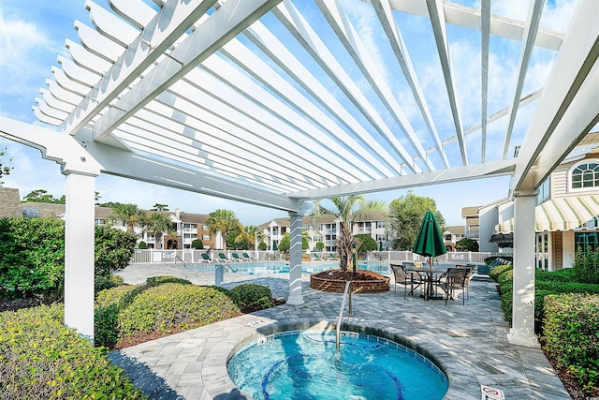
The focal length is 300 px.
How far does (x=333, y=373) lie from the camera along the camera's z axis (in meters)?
5.19

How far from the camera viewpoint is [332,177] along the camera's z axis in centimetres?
761

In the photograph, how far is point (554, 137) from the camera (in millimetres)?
3787

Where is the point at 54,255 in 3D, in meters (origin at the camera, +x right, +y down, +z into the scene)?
(-4.95, 1.12, 6.17)

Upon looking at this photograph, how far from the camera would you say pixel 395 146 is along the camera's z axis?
5.28 metres

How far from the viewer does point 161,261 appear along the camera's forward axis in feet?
82.7

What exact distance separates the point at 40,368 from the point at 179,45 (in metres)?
2.59

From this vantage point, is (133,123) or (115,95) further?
(133,123)

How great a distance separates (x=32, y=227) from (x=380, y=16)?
23.2ft

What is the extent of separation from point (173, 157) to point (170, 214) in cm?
5037

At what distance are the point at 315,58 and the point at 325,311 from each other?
703 centimetres

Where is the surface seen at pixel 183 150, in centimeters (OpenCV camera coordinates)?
(-203, -87, 536)

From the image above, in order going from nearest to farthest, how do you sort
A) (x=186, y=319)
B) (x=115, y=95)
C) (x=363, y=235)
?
1. (x=115, y=95)
2. (x=186, y=319)
3. (x=363, y=235)

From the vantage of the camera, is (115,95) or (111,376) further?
(115,95)

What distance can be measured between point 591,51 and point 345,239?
39.7 feet

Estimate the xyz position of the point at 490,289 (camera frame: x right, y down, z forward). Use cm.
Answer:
(797, 374, 1270)

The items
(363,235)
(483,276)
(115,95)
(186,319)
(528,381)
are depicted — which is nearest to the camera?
(115,95)

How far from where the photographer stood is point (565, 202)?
12.1 m

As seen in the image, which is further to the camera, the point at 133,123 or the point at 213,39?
the point at 133,123

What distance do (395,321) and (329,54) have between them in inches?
251

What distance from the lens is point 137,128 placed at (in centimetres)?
461

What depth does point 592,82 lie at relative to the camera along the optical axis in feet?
7.47

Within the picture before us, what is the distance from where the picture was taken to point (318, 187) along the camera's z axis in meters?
8.59
